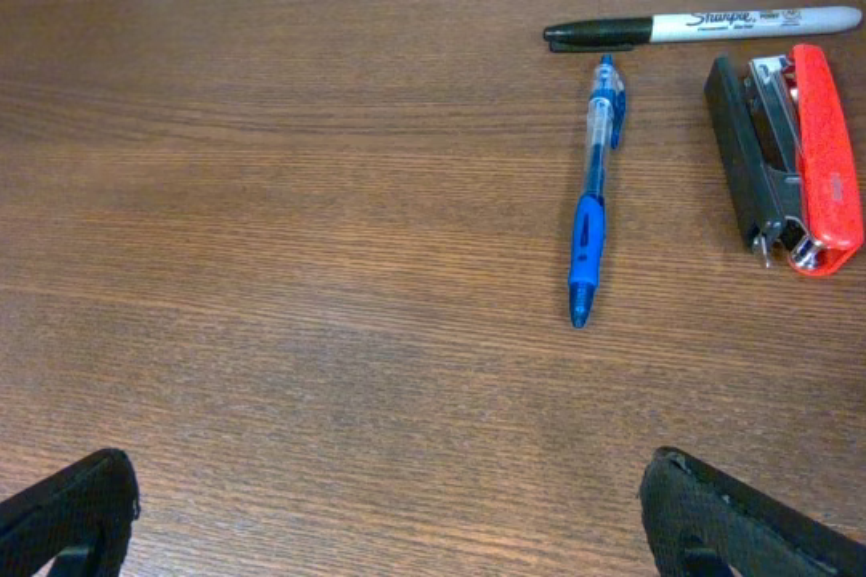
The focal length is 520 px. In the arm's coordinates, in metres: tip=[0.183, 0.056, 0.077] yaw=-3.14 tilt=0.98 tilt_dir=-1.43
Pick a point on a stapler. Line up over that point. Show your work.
Stapler: at (773, 104)
Where the gripper would land: (445, 523)
Offset right in the image ≈ 0.139 m
Offset up in the image ≈ 0.150 m
Image right, in the arm's axes = (cos(yaw), sin(yaw)) = (cos(-3.14), sin(-3.14)) = (-1.000, -0.002)
Image up, in the arm's axes = (-sin(yaw), cos(yaw)) = (0.002, -1.000)
Move = offset right × image right + offset up × image up = 0.139 × (-1.000, -0.002) + 0.150 × (0.002, -1.000) = (-0.139, -0.150) m
New position = tip + move = (0.183, 0.056) + (-0.139, -0.150) = (0.044, -0.094) m
Length of the move = √((-0.139)² + (-0.150)²) = 0.205 m
Lined up before moving (within 0.02 m)? 0.205 ≥ 0.02, so no
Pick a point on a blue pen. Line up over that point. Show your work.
Blue pen: at (607, 109)
Where the gripper would land: (445, 523)
Offset right in the image ≈ 0.080 m
Offset up in the image ≈ 0.169 m
Image right, in the arm's axes = (cos(yaw), sin(yaw)) = (cos(-3.14), sin(-3.14)) = (-1.000, -0.002)
Image up, in the arm's axes = (-sin(yaw), cos(yaw)) = (0.002, -1.000)
Move = offset right × image right + offset up × image up = 0.080 × (-1.000, -0.002) + 0.169 × (0.002, -1.000) = (-0.080, -0.169) m
New position = tip + move = (0.183, 0.056) + (-0.080, -0.169) = (0.103, -0.113) m
Length of the move = √((-0.080)² + (-0.169)²) = 0.187 m
Lined up before moving (within 0.02 m)? 0.187 ≥ 0.02, so no
